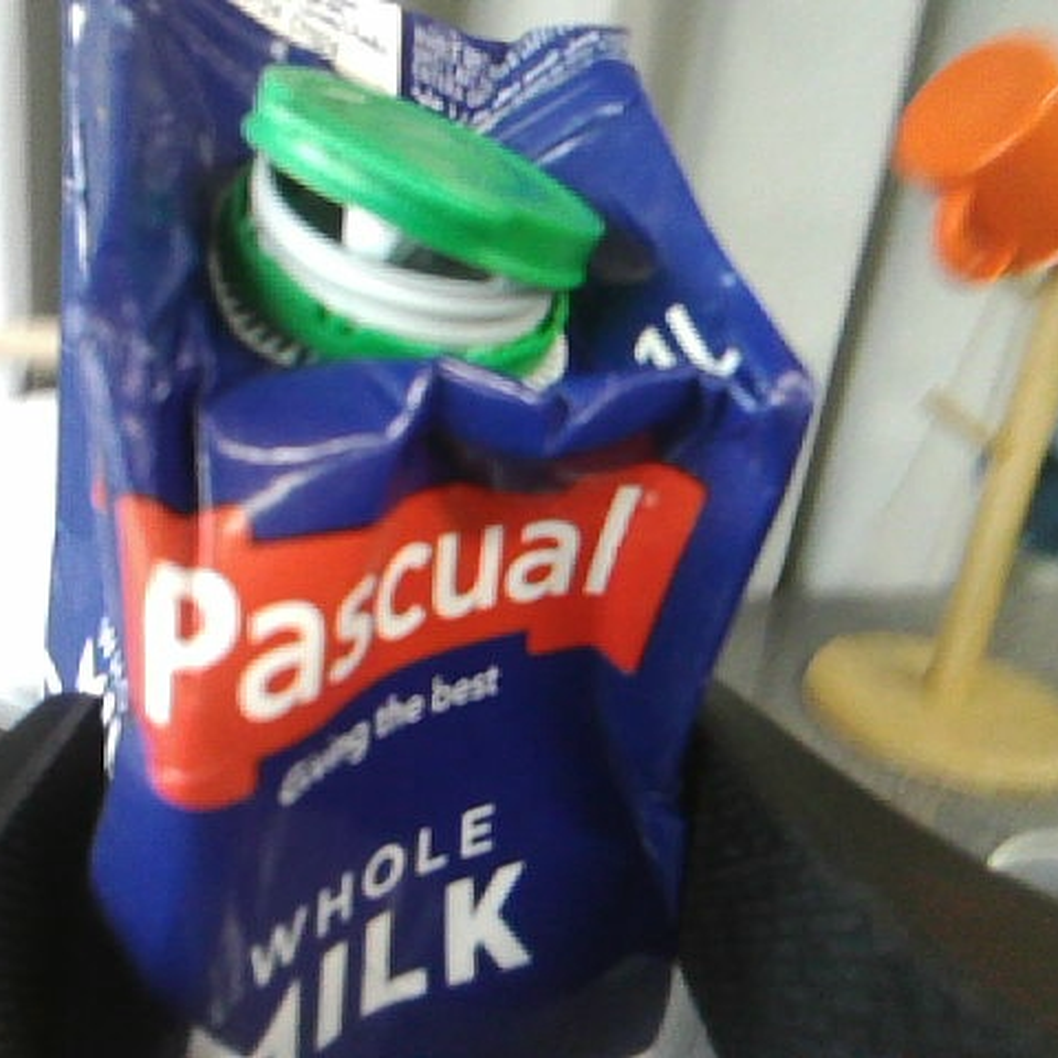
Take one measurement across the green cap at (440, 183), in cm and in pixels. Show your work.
Actual span ≈ 2.9 cm
Edge pixels: (255, 94), (589, 255)
Span in pixels = √((589 - 255)² + (255 - 94)²) = 371 px
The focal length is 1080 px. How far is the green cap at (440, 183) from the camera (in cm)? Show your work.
Distance = focal length × actual span / span in pixels = 1080 × 2.9 / 371 = 8.4 cm
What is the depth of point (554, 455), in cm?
7.6
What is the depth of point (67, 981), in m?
0.093
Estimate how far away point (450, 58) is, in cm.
11.3
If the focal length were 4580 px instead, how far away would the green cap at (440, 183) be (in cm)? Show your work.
Distance = focal length × actual span / span in pixels = 4580 × 2.9 / 371 = 35.8 cm
